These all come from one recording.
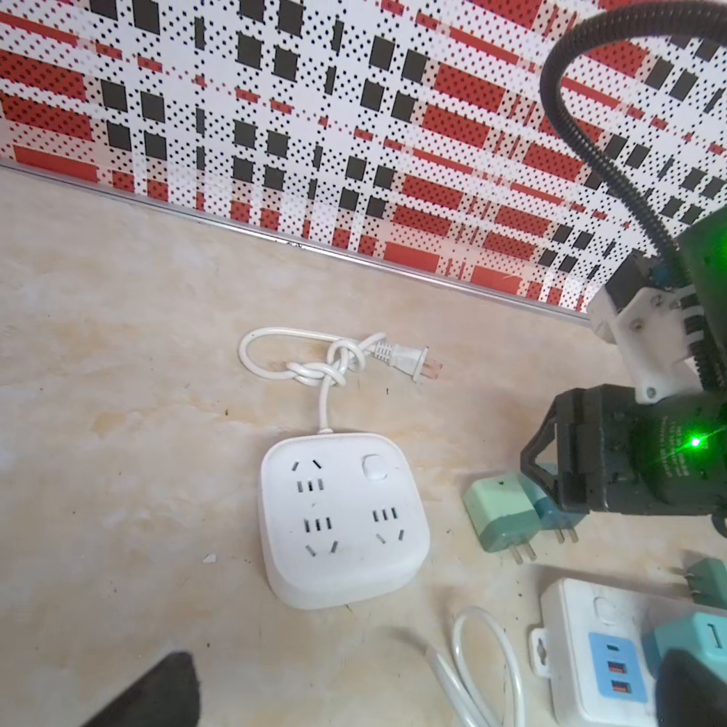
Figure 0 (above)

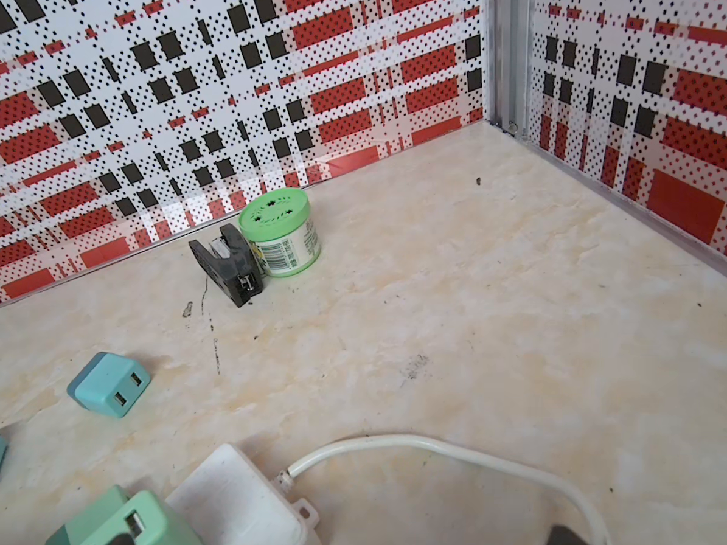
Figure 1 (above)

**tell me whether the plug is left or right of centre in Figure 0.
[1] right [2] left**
[1] right

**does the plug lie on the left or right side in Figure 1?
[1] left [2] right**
[1] left

